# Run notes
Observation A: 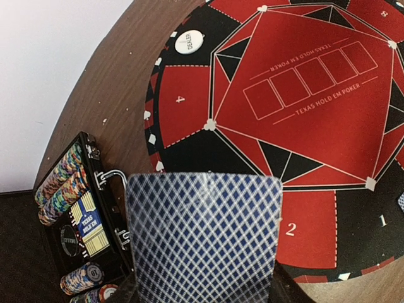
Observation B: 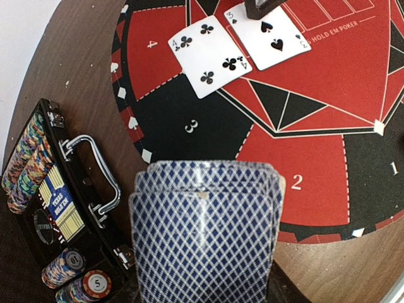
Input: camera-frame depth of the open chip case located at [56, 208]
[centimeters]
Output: about 23.4 centimeters
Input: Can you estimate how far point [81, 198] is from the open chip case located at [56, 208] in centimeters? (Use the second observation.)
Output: about 6.5 centimeters
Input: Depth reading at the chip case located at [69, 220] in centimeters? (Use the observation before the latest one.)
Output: about 32.4 centimeters
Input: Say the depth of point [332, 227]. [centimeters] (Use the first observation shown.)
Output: about 19.5 centimeters
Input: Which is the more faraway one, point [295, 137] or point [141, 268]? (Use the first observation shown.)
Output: point [295, 137]
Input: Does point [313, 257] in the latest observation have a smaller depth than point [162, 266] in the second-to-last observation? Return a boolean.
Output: false
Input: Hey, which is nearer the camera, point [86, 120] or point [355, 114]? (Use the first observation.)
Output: point [355, 114]
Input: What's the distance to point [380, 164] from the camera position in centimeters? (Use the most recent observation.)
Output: about 16.4 centimeters
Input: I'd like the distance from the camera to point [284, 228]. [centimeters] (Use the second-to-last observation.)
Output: about 21.5 centimeters
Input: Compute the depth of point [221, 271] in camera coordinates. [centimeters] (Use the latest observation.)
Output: about 6.3 centimeters
